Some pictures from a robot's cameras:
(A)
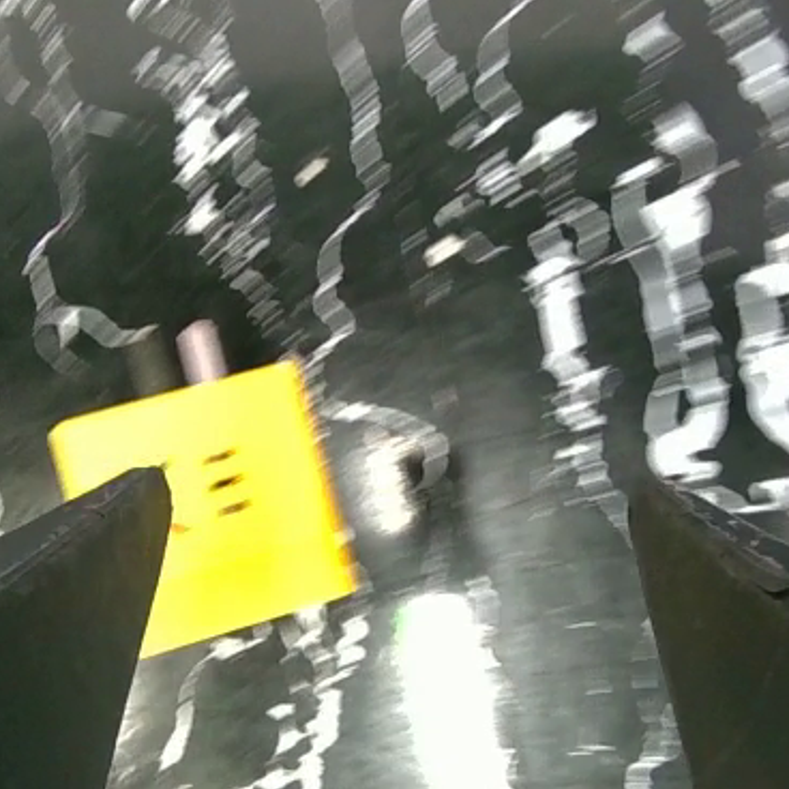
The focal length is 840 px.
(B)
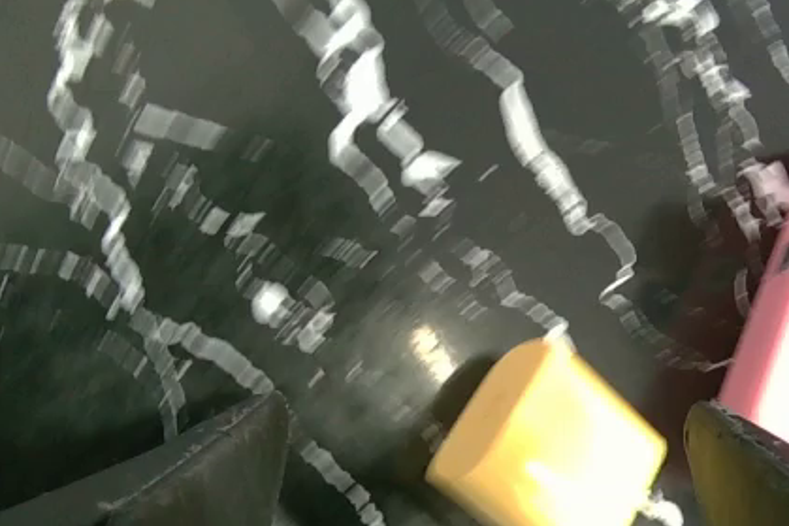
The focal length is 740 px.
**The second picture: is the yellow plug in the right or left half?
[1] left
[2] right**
2

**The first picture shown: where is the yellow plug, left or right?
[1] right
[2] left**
2

